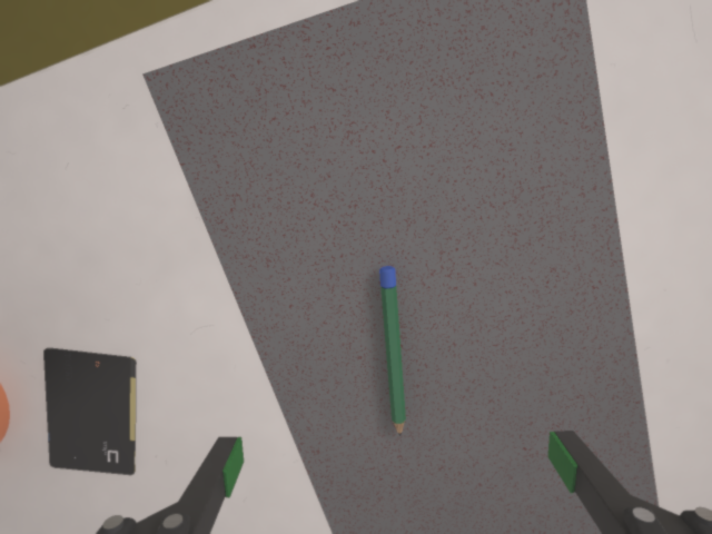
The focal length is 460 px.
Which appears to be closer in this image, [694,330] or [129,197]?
[129,197]

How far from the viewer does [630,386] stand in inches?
11.36

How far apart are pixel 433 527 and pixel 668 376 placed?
0.604 ft

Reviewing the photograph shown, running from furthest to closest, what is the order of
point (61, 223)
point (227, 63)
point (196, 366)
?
1. point (196, 366)
2. point (61, 223)
3. point (227, 63)

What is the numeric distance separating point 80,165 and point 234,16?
0.112 m

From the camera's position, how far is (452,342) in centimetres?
27.6

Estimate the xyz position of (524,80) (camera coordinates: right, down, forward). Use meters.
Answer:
(0.087, -0.096, 0.235)

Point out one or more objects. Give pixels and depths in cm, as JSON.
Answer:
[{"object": "card", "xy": [90, 411], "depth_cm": 28.3}, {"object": "pencil", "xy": [393, 346], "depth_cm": 26.7}]

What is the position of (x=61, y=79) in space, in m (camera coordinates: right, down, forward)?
(-0.148, -0.094, 0.230)

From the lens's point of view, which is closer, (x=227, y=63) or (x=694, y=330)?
(x=227, y=63)

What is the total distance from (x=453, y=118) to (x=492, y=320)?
11.9 centimetres

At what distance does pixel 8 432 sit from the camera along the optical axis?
287mm

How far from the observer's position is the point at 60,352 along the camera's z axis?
27.1 centimetres

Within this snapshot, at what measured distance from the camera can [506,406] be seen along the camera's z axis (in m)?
0.290

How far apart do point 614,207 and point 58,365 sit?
33.7 centimetres

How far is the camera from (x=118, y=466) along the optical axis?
0.968 ft

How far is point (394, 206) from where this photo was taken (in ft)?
0.827

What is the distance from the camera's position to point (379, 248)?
0.259m
